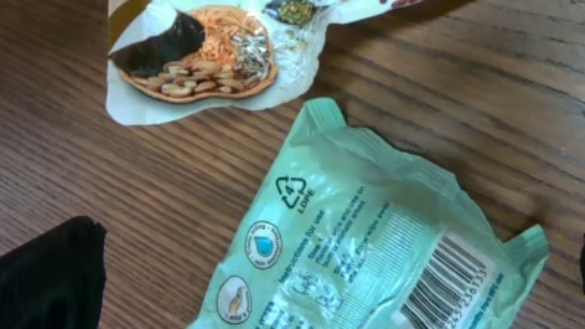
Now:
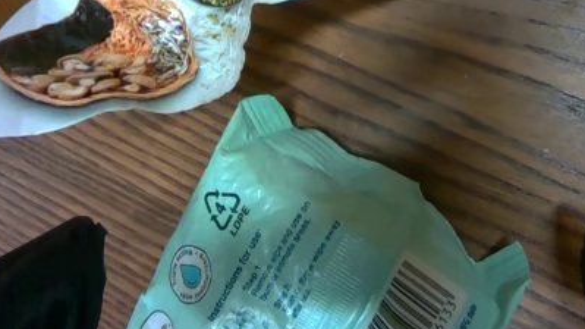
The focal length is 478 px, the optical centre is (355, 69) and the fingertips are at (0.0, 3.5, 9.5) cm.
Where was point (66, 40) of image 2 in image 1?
[165, 49]
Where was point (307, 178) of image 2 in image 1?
[361, 167]
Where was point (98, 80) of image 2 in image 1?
[199, 82]
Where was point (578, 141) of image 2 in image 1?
out of view
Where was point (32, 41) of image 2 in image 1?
[142, 50]
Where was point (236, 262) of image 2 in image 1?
[303, 235]
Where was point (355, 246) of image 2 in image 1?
[403, 223]
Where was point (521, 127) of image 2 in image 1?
[541, 128]
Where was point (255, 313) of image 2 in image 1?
[318, 277]
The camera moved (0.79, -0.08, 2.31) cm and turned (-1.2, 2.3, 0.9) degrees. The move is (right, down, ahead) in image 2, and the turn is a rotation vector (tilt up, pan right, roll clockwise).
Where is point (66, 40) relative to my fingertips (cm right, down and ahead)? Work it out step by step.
Same point in image 1: (165, 49)
Lens distortion: small
Without the rotation = (165, 49) rotated by (1.2, -2.3, -0.9) degrees = (142, 42)
Shift in x = 142 - 66 = 76 px
Pixels from centre = 142 - 355 = -213 px
Depth = (focal length * move right - pixels from centre * move ahead) / shift = (478 * 0.79 - (-213) * 2.31) / 76 = (377.62 - (-492.03)) / 76 = 869.65 / 76 = 11.4 cm
Right of the camera = (x - centre x) * depth / focal length = (66 - 355) * 11.4 / 478 = -6.9 cm
Down from the camera = (y - centre y) * depth / focal length = (40 - 69) * 11.4 / 478 = -0.7 cm
Offset = (right, down, depth) - fingertips = (-6.9, -0.7, 11.4) - (0.0, 3.5, 9.5) = (-6.9, -4.2, 1.9) cm
If I closed now, would that point be between the fingertips? no
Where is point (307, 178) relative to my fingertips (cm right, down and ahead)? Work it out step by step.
Same point in image 1: (361, 167)
Lens distortion: small
Without the rotation = (361, 167) rotated by (1.2, -2.3, -0.9) degrees = (343, 157)
Shift in x = 343 - 307 = 36 px
Pixels from centre = 343 - 355 = -12 px
Depth = (focal length * move right - pixels from centre * move ahead) / shift = (478 * 0.79 - (-12) * 2.31) / 36 = (377.62 - (-27.72)) / 36 = 405.34 / 36 = 11.3 cm
Right of the camera = (x - centre x) * depth / focal length = (307 - 355) * 11.3 / 478 = -1.1 cm
Down from the camera = (y - centre y) * depth / focal length = (178 - 69) * 11.3 / 478 = 2.6 cm
Offset = (right, down, depth) - fingertips = (-1.1, 2.6, 11.3) - (0.0, 3.5, 9.5) = (-1.1, -0.9, 1.8) cm
If I closed now, would that point be between the fingertips? no
